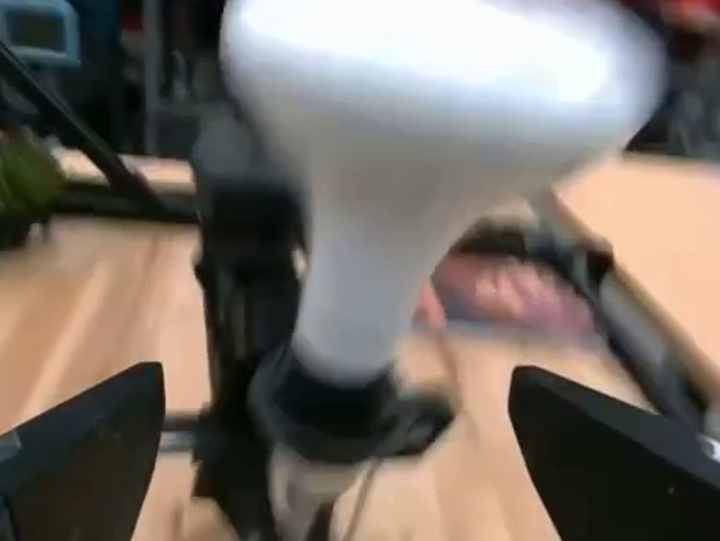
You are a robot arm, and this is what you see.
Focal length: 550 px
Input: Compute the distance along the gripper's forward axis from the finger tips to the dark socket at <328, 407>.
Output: 7.2 centimetres
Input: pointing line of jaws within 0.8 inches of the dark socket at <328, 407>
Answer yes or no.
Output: no
